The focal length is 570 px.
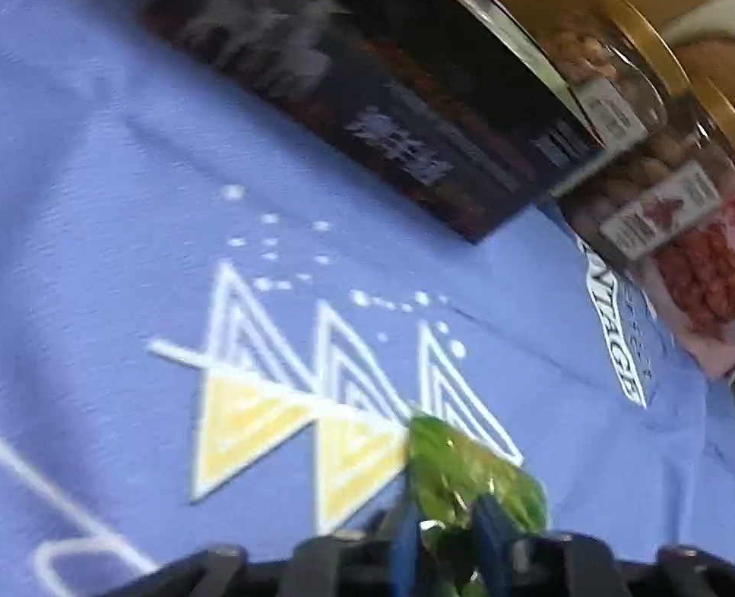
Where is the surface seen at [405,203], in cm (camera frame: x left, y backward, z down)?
(-1.7, -25.9, -4.4)

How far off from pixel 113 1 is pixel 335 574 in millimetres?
215

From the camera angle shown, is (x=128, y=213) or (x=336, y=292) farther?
(x=336, y=292)

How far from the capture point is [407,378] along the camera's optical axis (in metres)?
0.192

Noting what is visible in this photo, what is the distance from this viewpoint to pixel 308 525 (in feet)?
0.446

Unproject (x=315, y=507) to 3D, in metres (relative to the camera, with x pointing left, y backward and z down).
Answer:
(0.015, -0.141, 0.054)

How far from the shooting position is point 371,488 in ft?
0.515

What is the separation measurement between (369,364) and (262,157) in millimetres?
85

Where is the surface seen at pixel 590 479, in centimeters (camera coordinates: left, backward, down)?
(-10.5, -24.3, 8.5)

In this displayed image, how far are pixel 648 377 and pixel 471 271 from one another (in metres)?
0.203

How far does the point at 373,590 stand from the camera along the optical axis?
0.091 metres

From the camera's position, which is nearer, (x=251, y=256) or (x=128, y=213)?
(x=128, y=213)

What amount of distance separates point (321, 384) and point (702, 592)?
0.119 metres

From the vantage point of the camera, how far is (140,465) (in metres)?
0.114

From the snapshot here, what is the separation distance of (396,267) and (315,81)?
8.4 cm

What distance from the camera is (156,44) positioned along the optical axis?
192 millimetres

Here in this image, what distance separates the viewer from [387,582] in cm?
9.1

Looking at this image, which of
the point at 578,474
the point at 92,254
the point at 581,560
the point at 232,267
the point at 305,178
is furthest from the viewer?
the point at 578,474

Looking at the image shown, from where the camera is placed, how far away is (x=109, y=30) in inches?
6.90

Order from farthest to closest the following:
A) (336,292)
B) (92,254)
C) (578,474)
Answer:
(578,474) > (336,292) > (92,254)

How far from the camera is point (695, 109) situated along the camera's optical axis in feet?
1.196

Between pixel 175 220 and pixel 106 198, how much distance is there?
2.3 cm

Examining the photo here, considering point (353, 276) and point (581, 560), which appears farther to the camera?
point (353, 276)
